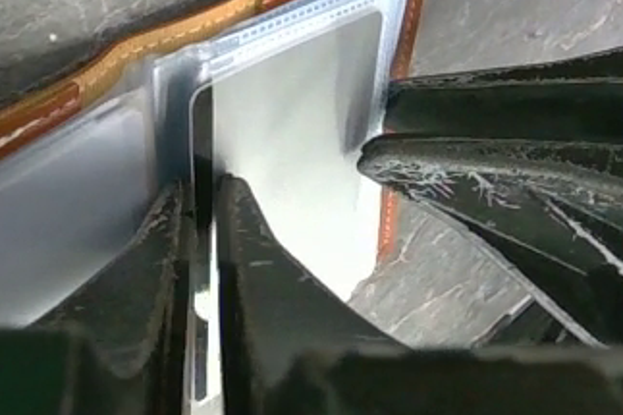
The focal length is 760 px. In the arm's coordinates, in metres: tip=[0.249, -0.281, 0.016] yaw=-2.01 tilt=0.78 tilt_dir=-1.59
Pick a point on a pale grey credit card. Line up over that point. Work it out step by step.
Pale grey credit card: pixel (292, 128)
Spot straight below the gripper: (175, 178)
Offset right in the picture: about 0.027 m
Offset up in the picture: about 0.005 m
Picture right, in the arm's axes = (cos(yaw), sin(yaw)) = (cos(-2.01), sin(-2.01)) = (-0.425, -0.905)
Picture up, in the arm's axes = (-sin(yaw), cos(yaw)) = (0.905, -0.425)
Move = offset right * picture right + offset up * picture up = 0.027 * (-0.425, -0.905) + 0.005 * (0.905, -0.425) = (-0.007, -0.027) m
Goal = tip + move = (0.249, -0.281) + (-0.007, -0.027) = (0.242, -0.308) m
Distance to move = sqrt((-0.007)^2 + (-0.027)^2) = 0.028 m
Lined up already (within 0.02 m)? 0.028 >= 0.02, so no
